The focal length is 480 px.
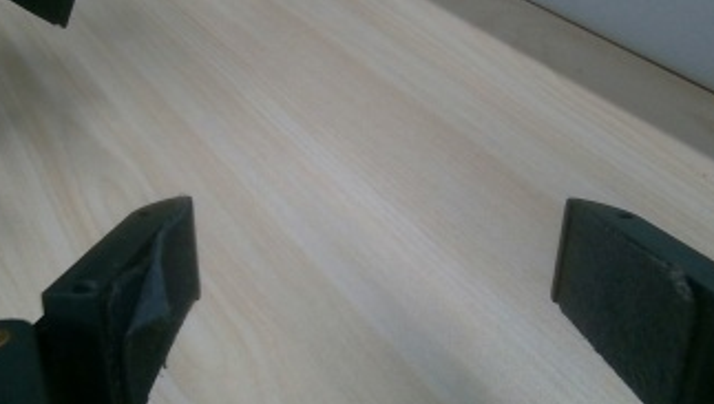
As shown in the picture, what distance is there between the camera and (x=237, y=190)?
19.7 cm

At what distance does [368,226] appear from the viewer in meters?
0.184

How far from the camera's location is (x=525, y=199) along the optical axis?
18.3cm

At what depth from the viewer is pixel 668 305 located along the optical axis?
73mm

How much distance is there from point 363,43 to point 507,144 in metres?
0.087

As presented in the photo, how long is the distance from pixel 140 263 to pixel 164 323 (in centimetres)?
1.4

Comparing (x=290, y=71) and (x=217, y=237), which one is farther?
(x=290, y=71)

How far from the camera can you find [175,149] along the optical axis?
0.211 m

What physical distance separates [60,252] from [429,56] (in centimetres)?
18.2

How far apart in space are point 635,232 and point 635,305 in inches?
0.47

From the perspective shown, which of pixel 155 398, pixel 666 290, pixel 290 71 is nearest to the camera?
pixel 666 290

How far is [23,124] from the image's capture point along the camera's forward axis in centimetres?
22.6

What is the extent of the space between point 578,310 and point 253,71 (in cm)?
18.5

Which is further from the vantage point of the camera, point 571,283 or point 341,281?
point 341,281

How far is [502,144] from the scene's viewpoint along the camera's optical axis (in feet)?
0.643

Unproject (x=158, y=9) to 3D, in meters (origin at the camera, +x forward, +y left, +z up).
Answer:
(0.262, 0.113, 0.109)

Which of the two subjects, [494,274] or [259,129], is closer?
[494,274]

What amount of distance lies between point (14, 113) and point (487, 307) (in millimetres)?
241

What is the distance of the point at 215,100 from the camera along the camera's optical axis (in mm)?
224

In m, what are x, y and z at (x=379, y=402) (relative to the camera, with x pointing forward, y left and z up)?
(0.153, -0.007, -0.063)

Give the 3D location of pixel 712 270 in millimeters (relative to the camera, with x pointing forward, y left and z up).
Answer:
(72, -52, -10)

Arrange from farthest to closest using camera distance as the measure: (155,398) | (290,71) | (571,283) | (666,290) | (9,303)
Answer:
(290,71)
(9,303)
(155,398)
(571,283)
(666,290)

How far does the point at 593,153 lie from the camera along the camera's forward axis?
190 millimetres
